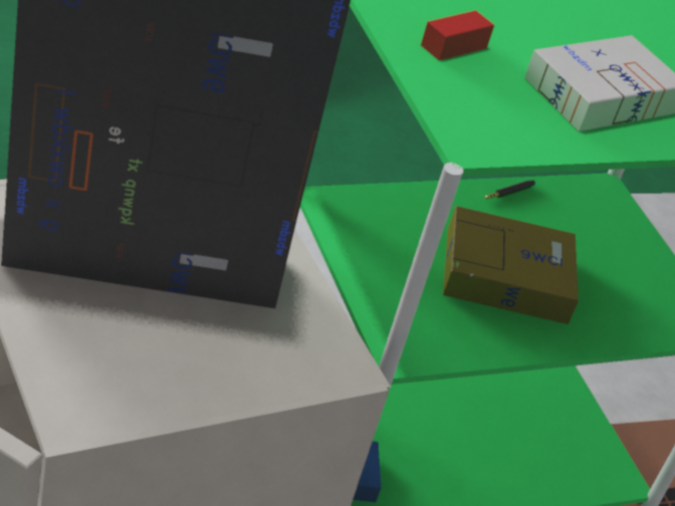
Operator: How far back from the lens is the plug at (511, 189) (cm)? Answer in JSON.
Robot: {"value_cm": 115}
Operator: How far back from the lens is the block at (457, 35) (cm)? Answer in JSON.
Robot: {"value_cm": 92}
Operator: How far back from the lens is the box at (605, 82) (cm)? Answer in JSON.
Robot: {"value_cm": 90}
Operator: How far back from the lens is the point at (505, 37) (cm)? Answer in JSON.
Robot: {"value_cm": 97}
Operator: How far back from the lens is the point at (646, 268) (cm)? Answer in JSON.
Robot: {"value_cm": 112}
Operator: How far back from the lens is the point at (624, 22) (cm)? Answer in JSON.
Robot: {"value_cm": 102}
Operator: Give me the depth of the point at (251, 52). (Unit: cm) Answer in JSON.
Robot: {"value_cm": 79}
Operator: So is the point at (349, 263) further from the camera than 59 centimeters, would you say? Answer in JSON.
Robot: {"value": true}
